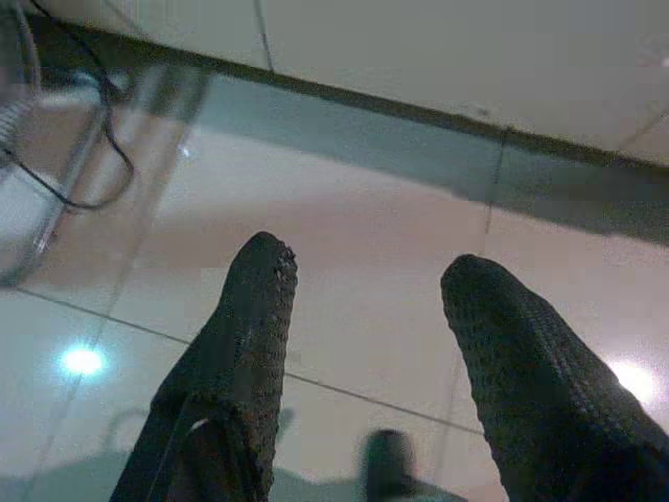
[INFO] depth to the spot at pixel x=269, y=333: 7.5cm.
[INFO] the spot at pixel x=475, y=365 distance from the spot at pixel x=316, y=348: 59.6cm.
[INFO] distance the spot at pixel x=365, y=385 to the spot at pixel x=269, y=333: 60.7cm.
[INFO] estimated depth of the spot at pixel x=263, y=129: 80.5cm.
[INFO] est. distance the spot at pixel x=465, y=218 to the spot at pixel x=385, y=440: 38.8cm.
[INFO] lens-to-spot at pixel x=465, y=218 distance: 73.2cm.
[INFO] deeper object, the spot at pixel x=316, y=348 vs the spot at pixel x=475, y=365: The spot at pixel x=316, y=348.
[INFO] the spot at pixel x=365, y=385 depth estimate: 64.9cm.
